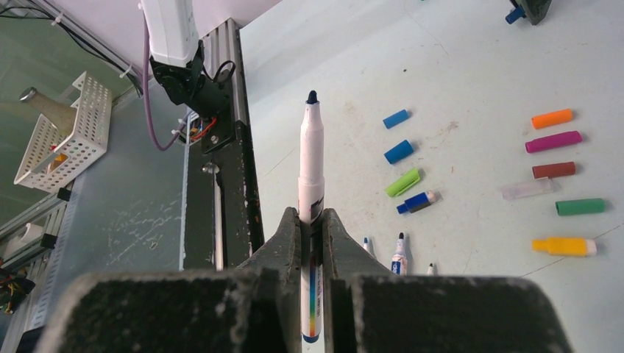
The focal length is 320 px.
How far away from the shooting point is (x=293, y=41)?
0.593m

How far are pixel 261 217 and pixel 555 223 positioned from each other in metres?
0.324

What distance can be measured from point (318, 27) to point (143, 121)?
1.529 feet

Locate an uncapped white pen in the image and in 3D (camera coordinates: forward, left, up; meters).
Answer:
(311,162), at (0.109, 0.001, 0.005)

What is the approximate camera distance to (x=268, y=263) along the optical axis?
3.33 inches

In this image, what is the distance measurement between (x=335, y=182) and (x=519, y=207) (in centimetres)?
19.8

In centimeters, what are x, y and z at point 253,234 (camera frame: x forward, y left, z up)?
(42.6, 8.2, -7.8)

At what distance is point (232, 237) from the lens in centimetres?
43.9

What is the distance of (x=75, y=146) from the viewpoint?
71.8 cm

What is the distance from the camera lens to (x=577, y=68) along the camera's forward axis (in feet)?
1.050

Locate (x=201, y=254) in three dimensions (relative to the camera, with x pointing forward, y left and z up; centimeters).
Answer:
(44.9, 16.1, -11.0)

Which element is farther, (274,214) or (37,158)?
(37,158)

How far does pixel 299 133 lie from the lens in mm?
473

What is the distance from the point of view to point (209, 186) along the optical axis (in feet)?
1.669

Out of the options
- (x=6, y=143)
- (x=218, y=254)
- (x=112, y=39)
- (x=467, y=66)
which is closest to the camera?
(x=467, y=66)

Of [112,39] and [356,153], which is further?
[112,39]

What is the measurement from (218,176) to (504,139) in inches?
15.73

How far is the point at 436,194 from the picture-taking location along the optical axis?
33.1 centimetres
